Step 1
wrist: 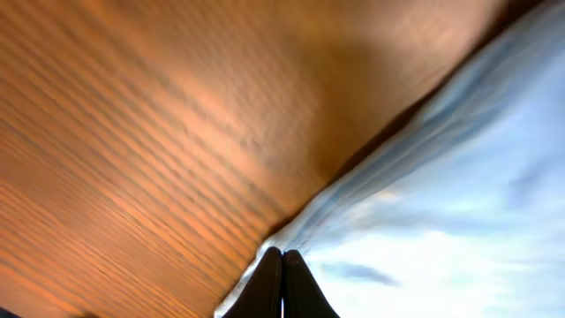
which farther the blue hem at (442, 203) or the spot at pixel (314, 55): blue hem at (442, 203)
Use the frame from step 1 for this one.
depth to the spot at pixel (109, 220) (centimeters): 15
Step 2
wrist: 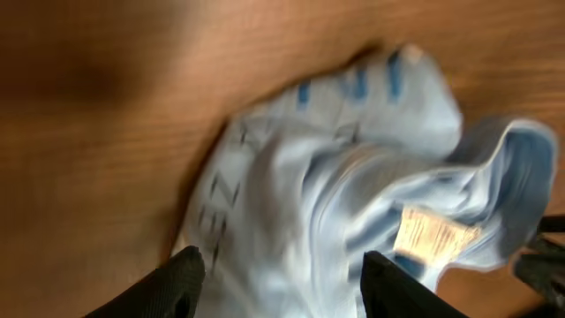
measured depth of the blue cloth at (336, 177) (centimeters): 15
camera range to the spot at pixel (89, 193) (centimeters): 14
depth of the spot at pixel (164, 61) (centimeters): 13
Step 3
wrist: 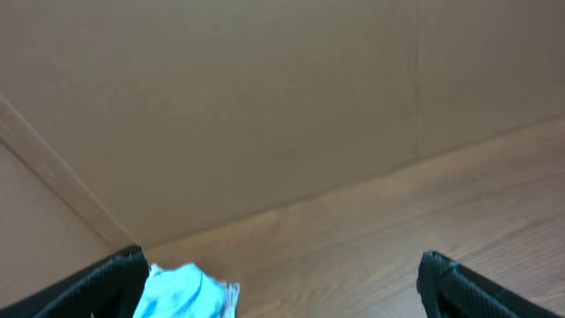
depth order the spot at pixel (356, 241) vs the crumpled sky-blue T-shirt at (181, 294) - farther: spot at pixel (356, 241)
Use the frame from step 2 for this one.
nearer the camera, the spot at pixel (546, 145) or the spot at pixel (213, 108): spot at pixel (213, 108)
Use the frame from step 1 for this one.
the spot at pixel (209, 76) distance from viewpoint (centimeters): 10
